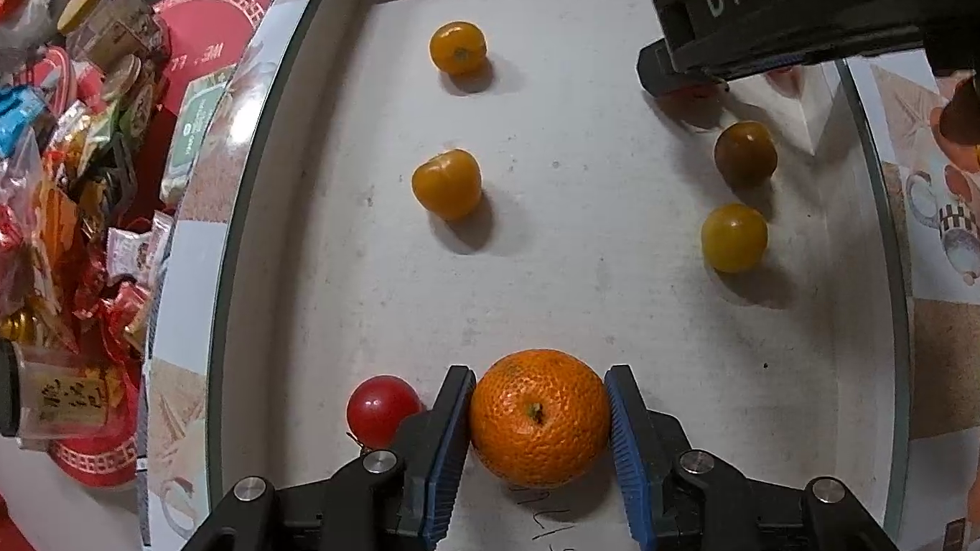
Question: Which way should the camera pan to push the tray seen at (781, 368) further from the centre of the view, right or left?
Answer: Left.

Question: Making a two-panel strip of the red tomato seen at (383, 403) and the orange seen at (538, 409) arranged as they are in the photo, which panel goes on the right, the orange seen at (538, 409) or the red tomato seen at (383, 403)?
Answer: The orange.

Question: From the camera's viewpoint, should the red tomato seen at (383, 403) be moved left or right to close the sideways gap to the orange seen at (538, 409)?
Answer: Right.

